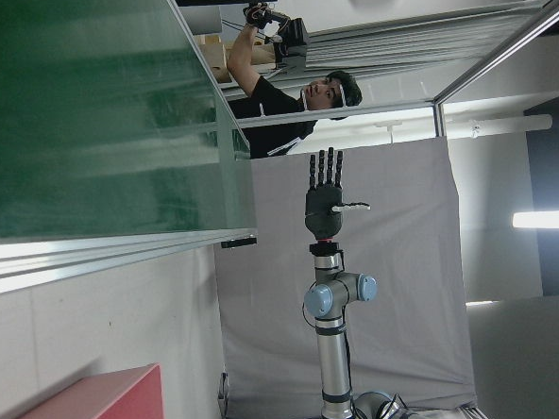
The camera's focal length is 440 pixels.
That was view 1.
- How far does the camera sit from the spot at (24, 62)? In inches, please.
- 7.4 inches.
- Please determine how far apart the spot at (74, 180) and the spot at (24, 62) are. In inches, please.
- 2.5 inches.
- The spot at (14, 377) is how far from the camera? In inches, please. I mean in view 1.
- 18.5 inches.
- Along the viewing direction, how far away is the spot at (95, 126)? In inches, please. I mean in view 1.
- 10.2 inches.
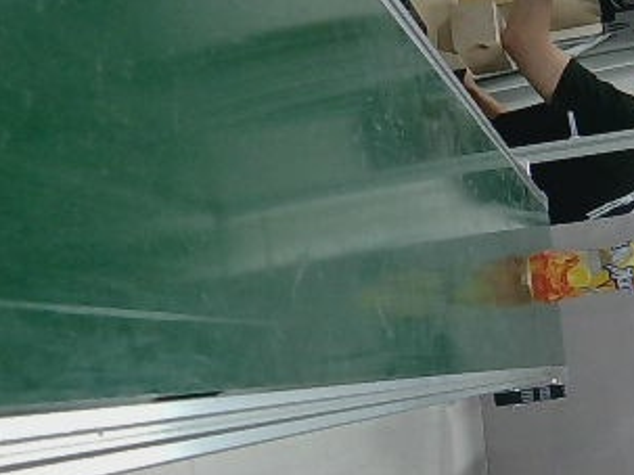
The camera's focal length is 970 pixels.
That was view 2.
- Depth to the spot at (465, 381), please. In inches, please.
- 30.9 inches.
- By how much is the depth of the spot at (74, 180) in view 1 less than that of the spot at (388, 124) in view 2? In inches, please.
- 15.7 inches.
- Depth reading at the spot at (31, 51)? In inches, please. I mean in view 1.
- 7.7 inches.
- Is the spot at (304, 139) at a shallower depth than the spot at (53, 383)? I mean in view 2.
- No.
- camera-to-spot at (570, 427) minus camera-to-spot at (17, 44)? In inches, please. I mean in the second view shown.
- 58.7 inches.
